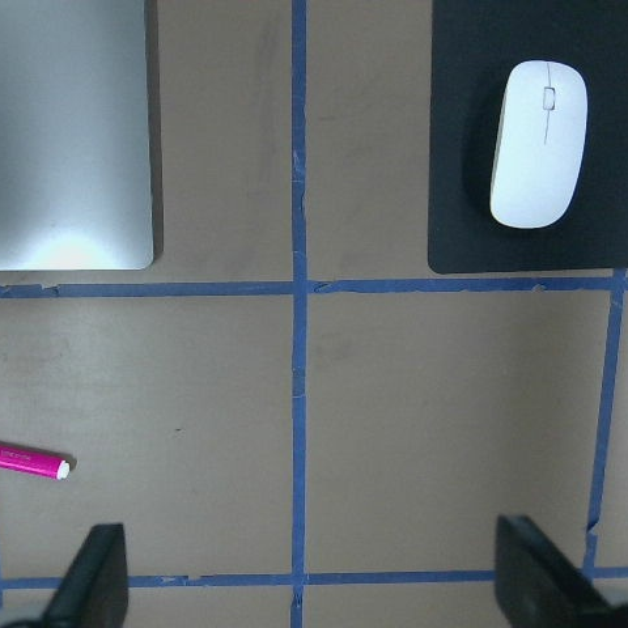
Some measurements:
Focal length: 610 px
From the wrist camera view, is the mouse on the gripper's left side? Format: JSON
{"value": false}
Depth reading at the mouse, in centimeters? Round it. Format: JSON
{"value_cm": 41}
